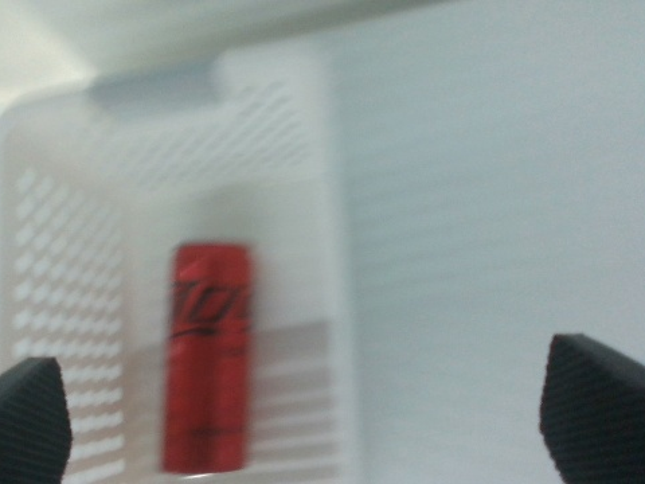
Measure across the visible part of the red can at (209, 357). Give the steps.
Real size ≈ 5.4 cm
Endpoints: (167, 356), (250, 359)
Size in pixels = √((250 − 167)² + (359 − 356)²) = 83 px
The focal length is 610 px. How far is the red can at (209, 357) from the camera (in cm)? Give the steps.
Distance from the camera = focal length × real size / size in pixels = 610 × 5.4 / 83 = 39.7 cm
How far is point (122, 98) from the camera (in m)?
0.33
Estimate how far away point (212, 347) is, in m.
0.36
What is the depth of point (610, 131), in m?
0.42
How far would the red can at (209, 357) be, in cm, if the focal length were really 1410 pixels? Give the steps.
Distance from the camera = focal length × real size / size in pixels = 1410 × 5.4 / 83 = 91.7 cm
